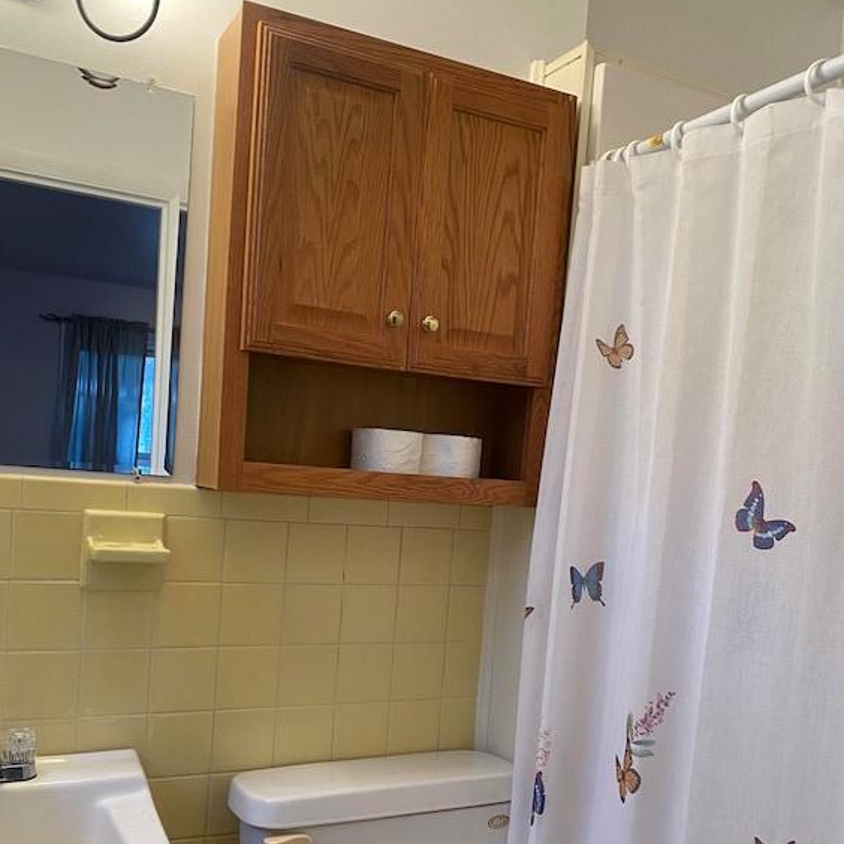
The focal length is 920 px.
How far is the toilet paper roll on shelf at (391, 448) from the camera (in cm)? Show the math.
Opposite edges: (350, 449), (422, 453)
Physical span ≈ 12.1 cm
Span in the image = √((422 − 350)² + (453 − 449)²) = 72 px
Depth = focal length × physical span ÷ span in the image = 920 × 12.1 ÷ 72 = 154.6 cm
